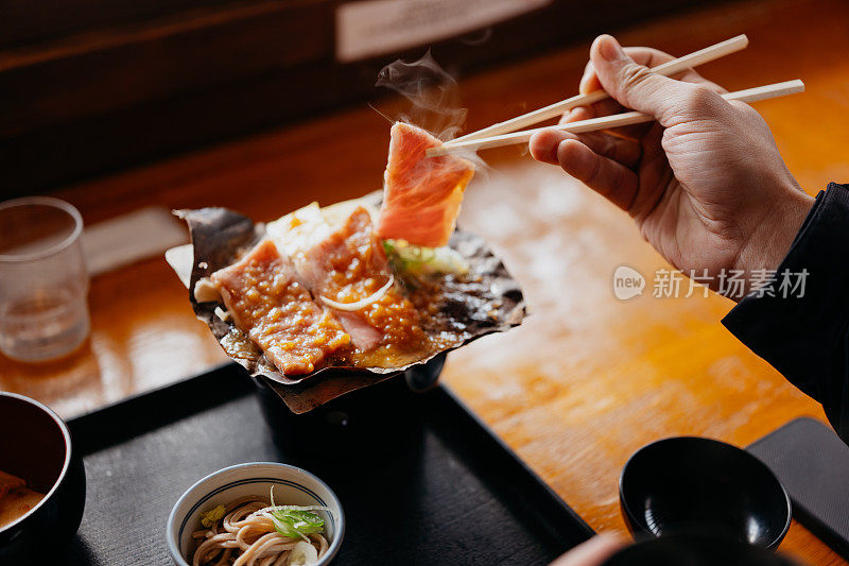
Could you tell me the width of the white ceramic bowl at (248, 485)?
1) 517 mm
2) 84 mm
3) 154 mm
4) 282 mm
2)
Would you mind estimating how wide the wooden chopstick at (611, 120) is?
5 mm
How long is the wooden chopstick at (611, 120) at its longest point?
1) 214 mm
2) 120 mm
1)
